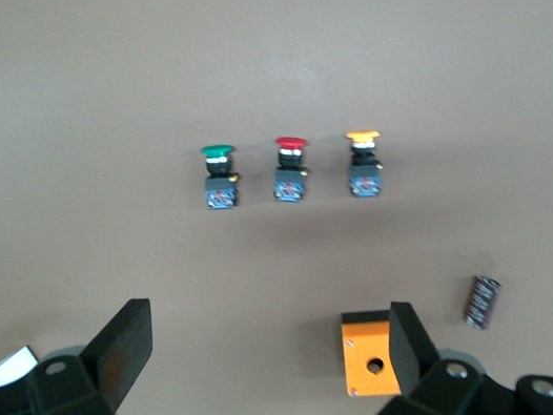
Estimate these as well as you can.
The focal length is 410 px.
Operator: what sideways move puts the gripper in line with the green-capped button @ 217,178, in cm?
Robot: Left 9.0 cm.
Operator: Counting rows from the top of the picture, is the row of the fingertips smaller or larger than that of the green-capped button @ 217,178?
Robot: Larger.
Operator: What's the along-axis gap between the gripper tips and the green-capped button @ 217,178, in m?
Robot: Roughly 0.345 m.
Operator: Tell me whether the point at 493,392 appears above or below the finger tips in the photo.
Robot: Below.
